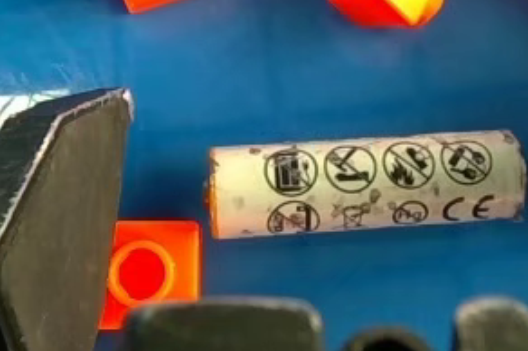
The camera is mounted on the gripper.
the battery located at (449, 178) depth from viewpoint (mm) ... 110
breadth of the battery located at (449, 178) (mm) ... 14
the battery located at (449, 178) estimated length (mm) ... 49
